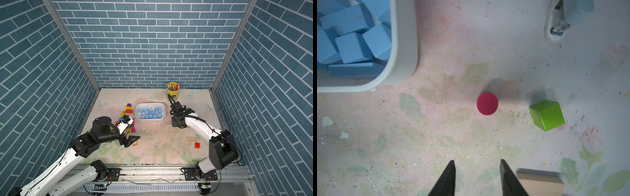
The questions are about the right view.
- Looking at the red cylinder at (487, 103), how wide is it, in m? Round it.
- Roughly 0.03 meters.
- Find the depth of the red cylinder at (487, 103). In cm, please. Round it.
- About 15 centimeters.
